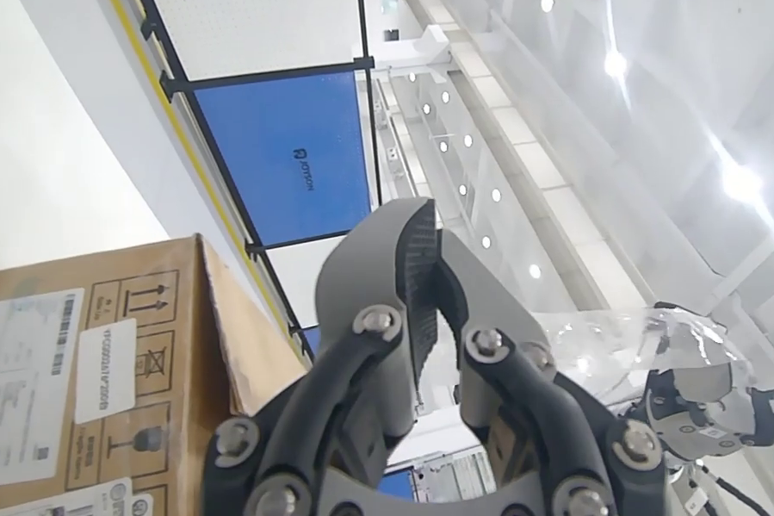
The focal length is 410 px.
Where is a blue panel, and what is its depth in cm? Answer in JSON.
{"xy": [281, 158], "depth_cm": 276.4}
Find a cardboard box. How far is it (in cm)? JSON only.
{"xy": [42, 433], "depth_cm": 18.5}
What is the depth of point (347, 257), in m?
0.10
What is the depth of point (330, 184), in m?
3.01
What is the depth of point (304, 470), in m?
0.06
